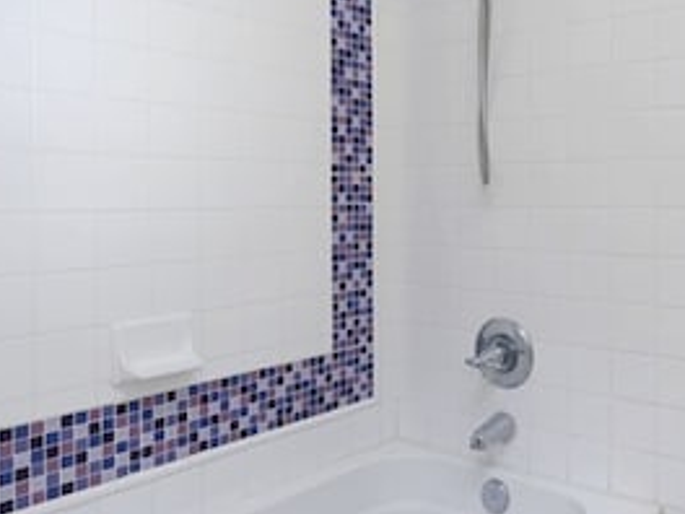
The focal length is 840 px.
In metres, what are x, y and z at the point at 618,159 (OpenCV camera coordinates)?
(0.64, -0.23, 1.90)

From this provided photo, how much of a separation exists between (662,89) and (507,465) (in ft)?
3.31

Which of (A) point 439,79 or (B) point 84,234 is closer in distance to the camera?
(B) point 84,234

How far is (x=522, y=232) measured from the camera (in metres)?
2.09

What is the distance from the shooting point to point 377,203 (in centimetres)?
237

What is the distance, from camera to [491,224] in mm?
2159

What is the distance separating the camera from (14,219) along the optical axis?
64.9 inches

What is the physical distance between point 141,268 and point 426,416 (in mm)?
942

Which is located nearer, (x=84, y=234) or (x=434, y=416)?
(x=84, y=234)

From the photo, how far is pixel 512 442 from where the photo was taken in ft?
6.91

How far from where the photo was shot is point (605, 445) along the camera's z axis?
192 centimetres

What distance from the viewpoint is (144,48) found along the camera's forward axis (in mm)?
1829

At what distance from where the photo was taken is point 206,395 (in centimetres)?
194

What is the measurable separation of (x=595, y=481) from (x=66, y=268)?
4.16 feet

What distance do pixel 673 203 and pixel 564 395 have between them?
1.77 ft

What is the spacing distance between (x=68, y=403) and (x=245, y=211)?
59 centimetres

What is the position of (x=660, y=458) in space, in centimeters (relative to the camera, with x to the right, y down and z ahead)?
(73, 46, 183)

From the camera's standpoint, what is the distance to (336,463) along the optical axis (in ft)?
7.28

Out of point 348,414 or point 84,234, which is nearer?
point 84,234

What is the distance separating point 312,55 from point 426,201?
0.49 m

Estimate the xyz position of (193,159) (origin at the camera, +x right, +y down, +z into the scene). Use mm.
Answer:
(-315, -207, 1923)
